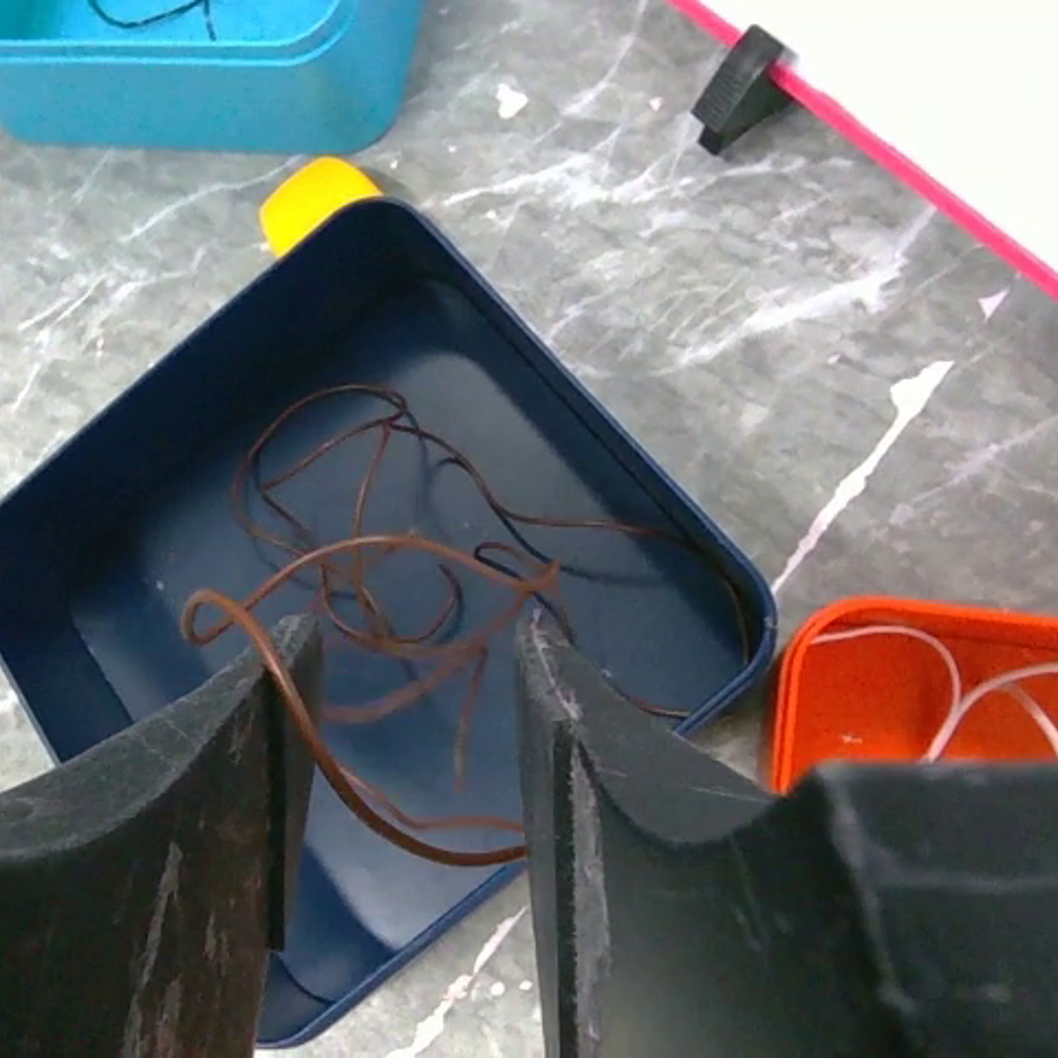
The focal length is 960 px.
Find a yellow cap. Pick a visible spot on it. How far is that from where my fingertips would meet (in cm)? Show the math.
Where the fingertips would meet: at (416, 645), depth ≈ 14.9 cm
Yellow cap: at (329, 175), depth ≈ 33.7 cm
Forward = object depth − fingertip depth = 33.7 − 14.9 = 18.8 cm
Right of the fingertips ≈ -3.8 cm
Down from the fingertips ≈ -14.2 cm
Total distance = √(forward² + right² + down²) = √(18.8² + (-3.8)² + (-14.2)²) = 23.9 cm
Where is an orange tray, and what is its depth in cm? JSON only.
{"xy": [860, 706], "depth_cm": 27.5}
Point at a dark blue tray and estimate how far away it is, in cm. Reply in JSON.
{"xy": [115, 534], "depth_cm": 34.3}
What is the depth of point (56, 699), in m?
0.29
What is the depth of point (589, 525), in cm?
30.8
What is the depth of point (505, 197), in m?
0.34
